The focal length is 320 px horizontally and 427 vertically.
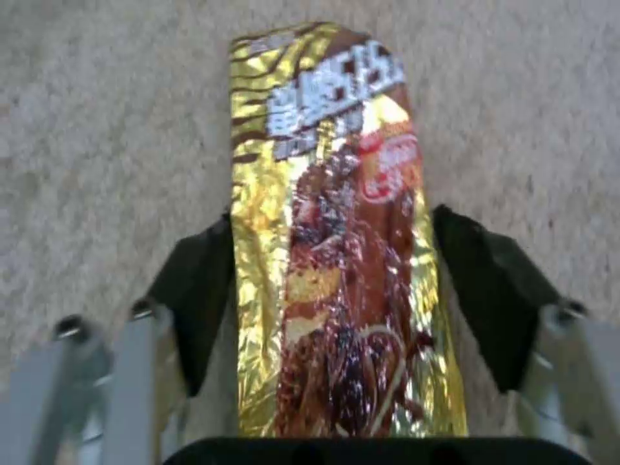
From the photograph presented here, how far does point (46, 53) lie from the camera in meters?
0.135

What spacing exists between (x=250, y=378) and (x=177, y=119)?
89 millimetres

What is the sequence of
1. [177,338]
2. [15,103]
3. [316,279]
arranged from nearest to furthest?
[177,338] < [316,279] < [15,103]

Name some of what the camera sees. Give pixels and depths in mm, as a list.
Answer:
- wrapper (330,246): 109 mm

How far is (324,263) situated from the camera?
10.7 cm

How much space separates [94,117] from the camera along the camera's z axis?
13.1cm

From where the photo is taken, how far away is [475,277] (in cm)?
10.2

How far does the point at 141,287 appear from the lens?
0.384ft

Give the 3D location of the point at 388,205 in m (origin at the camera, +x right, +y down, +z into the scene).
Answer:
(0.028, -0.007, 0.112)

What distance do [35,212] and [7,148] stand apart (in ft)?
0.074

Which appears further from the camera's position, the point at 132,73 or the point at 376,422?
the point at 132,73

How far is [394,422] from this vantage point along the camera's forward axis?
0.311 feet

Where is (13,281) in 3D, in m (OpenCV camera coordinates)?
(-0.108, 0.013, 0.113)

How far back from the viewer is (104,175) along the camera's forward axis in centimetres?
12.8

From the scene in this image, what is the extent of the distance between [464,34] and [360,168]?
8.5 cm

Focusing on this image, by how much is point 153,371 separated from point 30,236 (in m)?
0.092

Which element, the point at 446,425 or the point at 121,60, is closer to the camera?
the point at 446,425

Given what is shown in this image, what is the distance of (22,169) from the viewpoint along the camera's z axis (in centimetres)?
12.3
